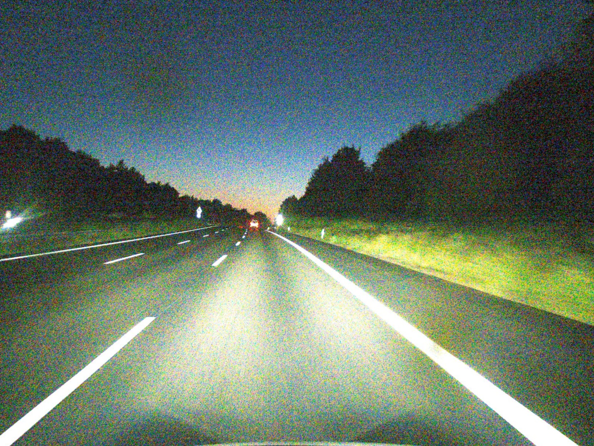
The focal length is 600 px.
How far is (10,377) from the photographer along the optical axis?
581 cm

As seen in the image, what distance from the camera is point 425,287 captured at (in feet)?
48.2

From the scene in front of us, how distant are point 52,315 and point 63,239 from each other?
25.1 meters

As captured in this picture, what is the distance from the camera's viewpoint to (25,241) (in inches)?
1101

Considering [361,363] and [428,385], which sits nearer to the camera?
[428,385]

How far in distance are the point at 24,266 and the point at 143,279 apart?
6.02 m

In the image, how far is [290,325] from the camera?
8885 millimetres

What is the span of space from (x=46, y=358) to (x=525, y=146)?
24.3m

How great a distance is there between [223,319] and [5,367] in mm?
3796

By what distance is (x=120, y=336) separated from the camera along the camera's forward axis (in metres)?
7.72

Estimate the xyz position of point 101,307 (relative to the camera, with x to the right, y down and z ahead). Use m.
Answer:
(-3.41, 1.41, 10.39)

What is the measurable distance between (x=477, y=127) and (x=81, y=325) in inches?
1043

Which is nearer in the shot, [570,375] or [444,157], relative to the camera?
[570,375]

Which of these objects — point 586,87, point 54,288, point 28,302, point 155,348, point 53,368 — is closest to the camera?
point 53,368

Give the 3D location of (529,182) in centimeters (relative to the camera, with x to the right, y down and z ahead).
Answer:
(810, -135, 2112)

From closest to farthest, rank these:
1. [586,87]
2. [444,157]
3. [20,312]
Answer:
[20,312]
[586,87]
[444,157]

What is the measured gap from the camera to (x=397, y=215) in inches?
1752

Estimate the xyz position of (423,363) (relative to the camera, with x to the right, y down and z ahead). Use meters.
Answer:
(1.39, 1.47, 6.63)

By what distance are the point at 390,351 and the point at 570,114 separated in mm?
16177

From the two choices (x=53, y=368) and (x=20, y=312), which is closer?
(x=53, y=368)

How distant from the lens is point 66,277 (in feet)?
50.8

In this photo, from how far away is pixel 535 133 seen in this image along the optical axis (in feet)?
88.6

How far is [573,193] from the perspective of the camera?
1760 cm
